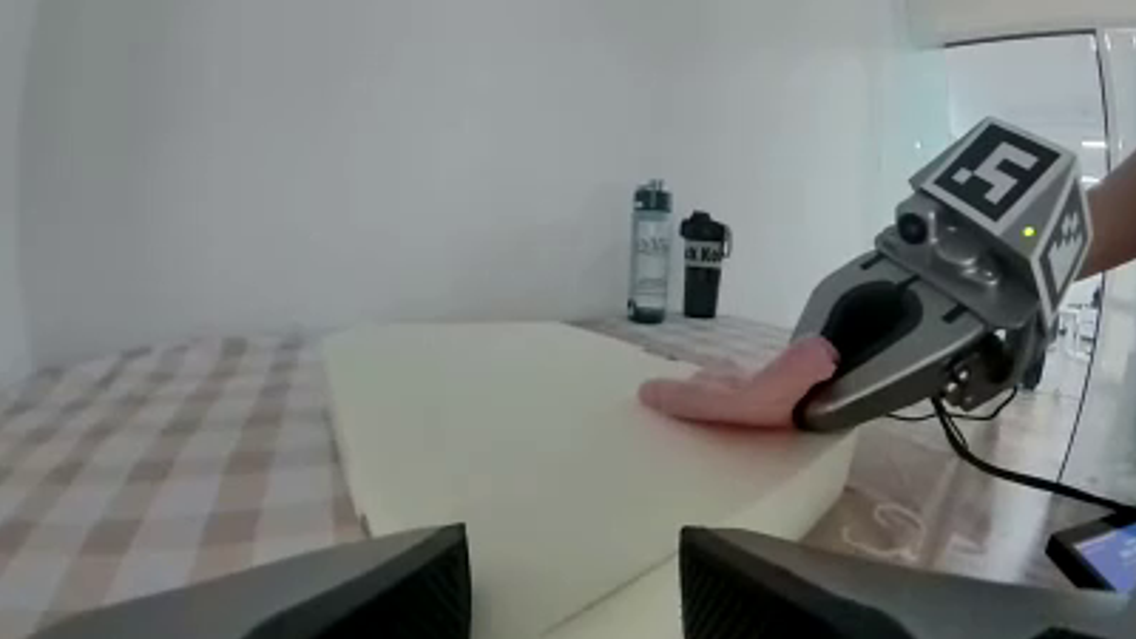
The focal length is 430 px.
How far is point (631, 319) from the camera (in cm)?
83.6
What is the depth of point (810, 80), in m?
1.143
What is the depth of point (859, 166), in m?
1.365
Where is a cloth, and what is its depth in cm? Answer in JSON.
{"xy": [717, 396], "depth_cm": 20.8}
